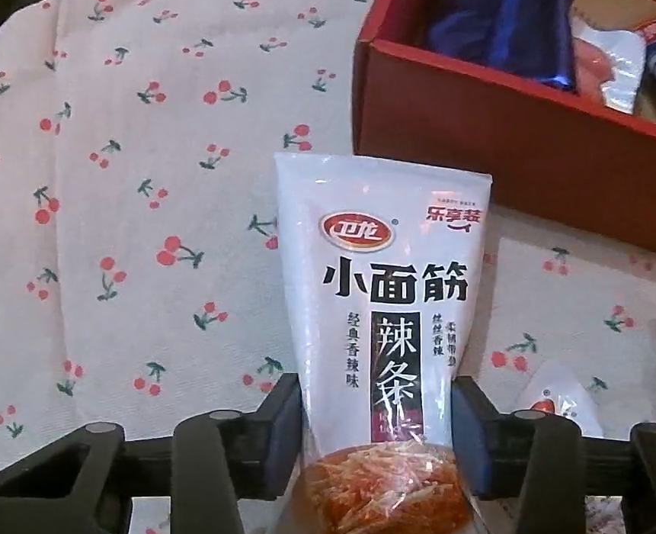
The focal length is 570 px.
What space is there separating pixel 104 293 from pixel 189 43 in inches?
4.75

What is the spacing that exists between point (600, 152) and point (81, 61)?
22.5 cm

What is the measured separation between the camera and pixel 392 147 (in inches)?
8.01

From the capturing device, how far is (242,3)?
254 millimetres

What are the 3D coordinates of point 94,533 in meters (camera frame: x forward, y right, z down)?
(0.063, -0.031, 0.034)

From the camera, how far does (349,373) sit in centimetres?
14.1

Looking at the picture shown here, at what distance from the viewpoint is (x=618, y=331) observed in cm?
19.5

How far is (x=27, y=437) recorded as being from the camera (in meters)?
0.181

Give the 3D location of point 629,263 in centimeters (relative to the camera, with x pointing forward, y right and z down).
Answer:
(20.6, 12.0, -0.1)

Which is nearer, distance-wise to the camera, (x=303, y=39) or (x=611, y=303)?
(x=611, y=303)

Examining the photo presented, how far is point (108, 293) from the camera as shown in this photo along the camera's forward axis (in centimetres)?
20.4

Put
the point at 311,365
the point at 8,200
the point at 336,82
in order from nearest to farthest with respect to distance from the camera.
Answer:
the point at 311,365, the point at 8,200, the point at 336,82

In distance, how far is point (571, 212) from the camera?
7.96 inches

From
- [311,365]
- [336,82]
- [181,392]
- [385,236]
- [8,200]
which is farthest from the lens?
[336,82]

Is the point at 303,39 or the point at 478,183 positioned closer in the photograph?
the point at 478,183

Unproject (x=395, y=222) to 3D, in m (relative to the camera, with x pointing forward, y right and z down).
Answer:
(0.165, 0.020, -0.013)

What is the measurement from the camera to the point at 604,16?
259 mm

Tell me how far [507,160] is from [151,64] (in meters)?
0.161

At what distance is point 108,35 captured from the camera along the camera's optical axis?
0.810 feet

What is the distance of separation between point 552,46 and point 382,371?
137 mm

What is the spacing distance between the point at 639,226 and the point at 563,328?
5.0 centimetres

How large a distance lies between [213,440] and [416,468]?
0.170 feet

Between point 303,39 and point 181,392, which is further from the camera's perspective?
point 303,39
